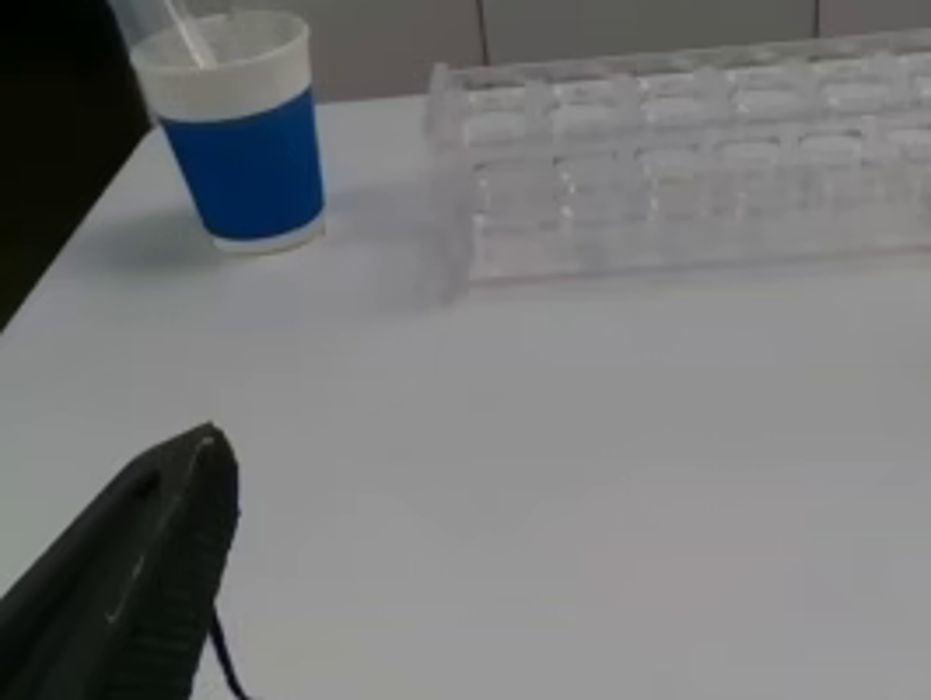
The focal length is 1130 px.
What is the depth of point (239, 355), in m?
0.469
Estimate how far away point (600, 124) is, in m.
0.461
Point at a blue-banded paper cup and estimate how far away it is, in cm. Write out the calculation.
Location: (236, 110)
Endpoints: (216, 19), (240, 249)
Apparent size = √((240 - 216)² + (249 - 19)²) = 231 px
True size ≈ 10.8 cm
Distance from the camera = focal length × true size / apparent size = 1130 × 10.8 / 231 = 52.8 cm
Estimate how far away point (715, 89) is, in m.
0.490
